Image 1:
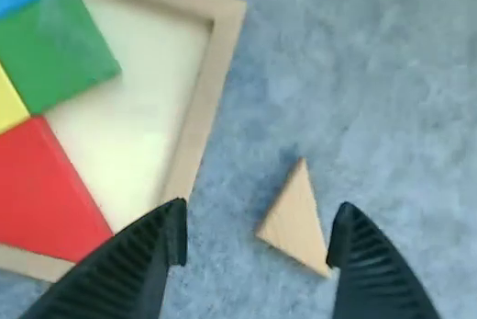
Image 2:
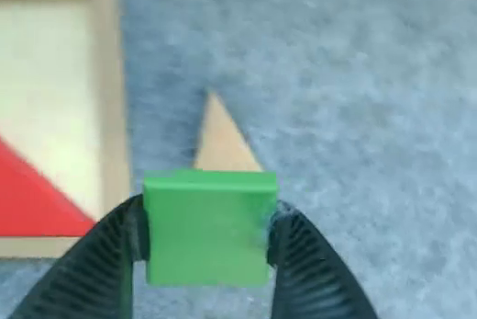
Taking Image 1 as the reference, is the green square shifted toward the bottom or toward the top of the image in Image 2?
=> Toward the bottom
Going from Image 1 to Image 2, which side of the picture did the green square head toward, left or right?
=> Right
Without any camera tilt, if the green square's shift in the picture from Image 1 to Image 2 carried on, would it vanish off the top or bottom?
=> Bottom
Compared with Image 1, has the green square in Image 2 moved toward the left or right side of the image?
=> Right
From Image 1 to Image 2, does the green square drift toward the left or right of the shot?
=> Right
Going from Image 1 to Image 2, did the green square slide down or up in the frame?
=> Down
